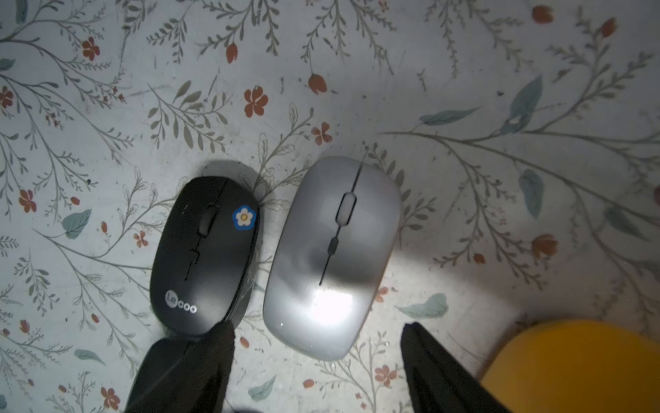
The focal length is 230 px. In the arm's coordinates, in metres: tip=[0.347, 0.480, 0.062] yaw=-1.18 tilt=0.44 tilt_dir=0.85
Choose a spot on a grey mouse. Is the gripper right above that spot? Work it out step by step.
Grey mouse: at (338, 237)
Where the gripper would land: (331, 302)
Offset right in the picture: about 0.003 m
Offset up in the picture: about 0.032 m
Picture right, in the arm's axes = (cos(yaw), sin(yaw)) = (cos(-1.18), sin(-1.18)) = (0.381, -0.925)
Picture up, in the arm's axes = (-sin(yaw), cos(yaw)) = (0.925, 0.381)
Move = offset right * picture right + offset up * picture up = 0.003 * (0.381, -0.925) + 0.032 * (0.925, 0.381) = (0.031, 0.009) m
Goal = tip + move = (0.347, 0.480) + (0.031, 0.009) = (0.378, 0.489) m
Length of the move = sqrt(0.031^2 + 0.009^2) = 0.032 m
Lined up (within 0.02 m)? 0.032 >= 0.02, so no
